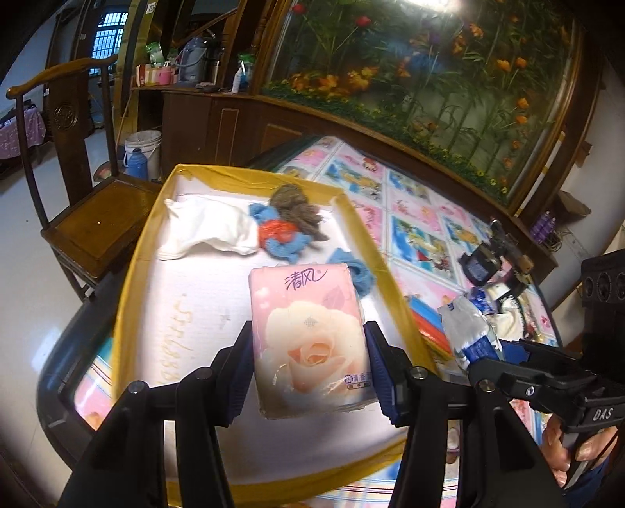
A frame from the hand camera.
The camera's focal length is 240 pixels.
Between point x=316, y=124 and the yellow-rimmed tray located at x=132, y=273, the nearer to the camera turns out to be the yellow-rimmed tray located at x=132, y=273.
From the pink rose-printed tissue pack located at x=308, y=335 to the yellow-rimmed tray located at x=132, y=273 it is 134 mm.
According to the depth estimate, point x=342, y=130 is 1192 mm from the camera.
